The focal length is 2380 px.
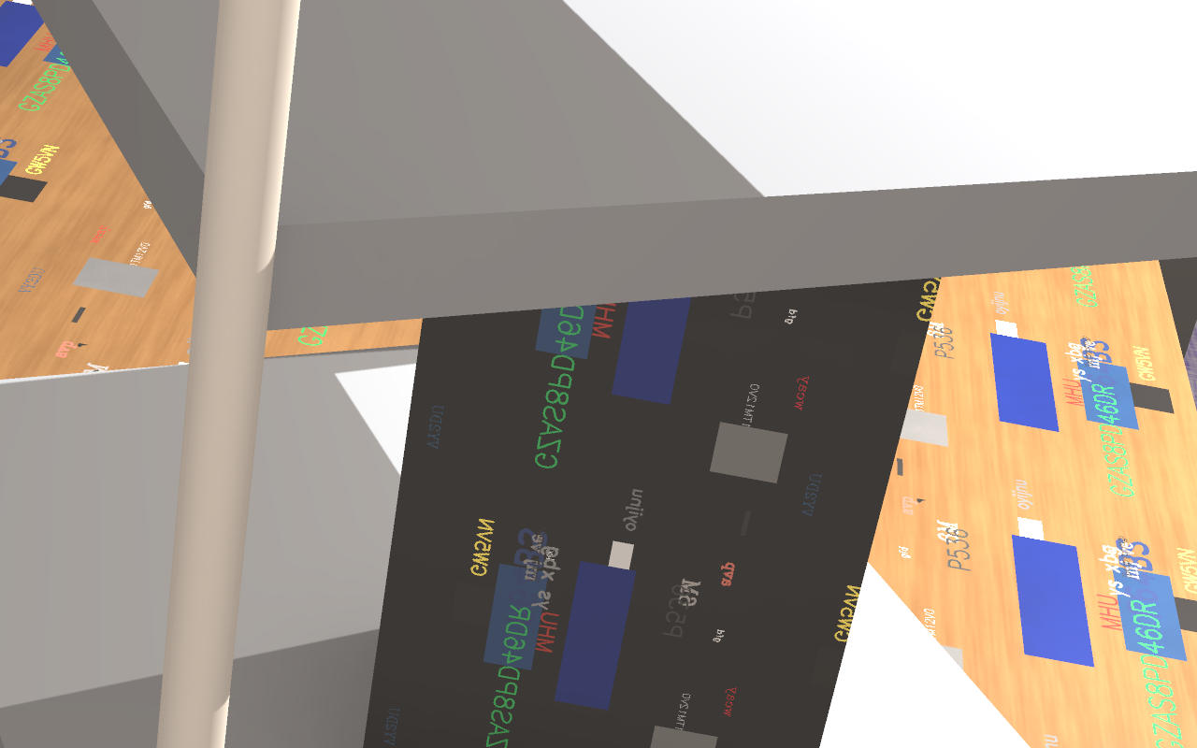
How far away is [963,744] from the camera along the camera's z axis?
564 mm

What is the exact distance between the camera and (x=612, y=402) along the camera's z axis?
45.9 centimetres

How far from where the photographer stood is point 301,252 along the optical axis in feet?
1.102

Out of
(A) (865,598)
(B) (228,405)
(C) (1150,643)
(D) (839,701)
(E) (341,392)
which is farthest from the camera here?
(C) (1150,643)

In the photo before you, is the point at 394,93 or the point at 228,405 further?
the point at 394,93

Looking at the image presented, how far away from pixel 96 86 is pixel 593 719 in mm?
178

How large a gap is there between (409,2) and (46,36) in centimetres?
96.9

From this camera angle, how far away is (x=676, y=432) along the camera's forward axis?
461mm

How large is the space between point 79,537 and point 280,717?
81 millimetres

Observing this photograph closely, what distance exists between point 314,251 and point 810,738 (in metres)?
0.200

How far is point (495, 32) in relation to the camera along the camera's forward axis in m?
0.406

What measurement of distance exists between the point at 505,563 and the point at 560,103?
4.94 inches

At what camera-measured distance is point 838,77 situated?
0.413 meters

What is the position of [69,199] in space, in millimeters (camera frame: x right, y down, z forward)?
(-259, -86, 1169)

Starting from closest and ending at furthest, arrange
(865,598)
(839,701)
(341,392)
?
(839,701) < (865,598) < (341,392)

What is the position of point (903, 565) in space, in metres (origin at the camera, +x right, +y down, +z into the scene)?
(0.128, 0.080, 1.003)

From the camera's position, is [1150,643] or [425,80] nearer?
[425,80]

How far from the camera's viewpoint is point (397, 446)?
63.8 cm

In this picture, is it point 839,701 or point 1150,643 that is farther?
point 1150,643

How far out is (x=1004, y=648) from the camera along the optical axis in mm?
961

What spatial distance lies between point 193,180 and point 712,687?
18.8 centimetres

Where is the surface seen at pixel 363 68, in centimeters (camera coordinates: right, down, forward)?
(-3.8, -4.9, 38.4)

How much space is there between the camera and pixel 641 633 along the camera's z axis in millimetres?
484
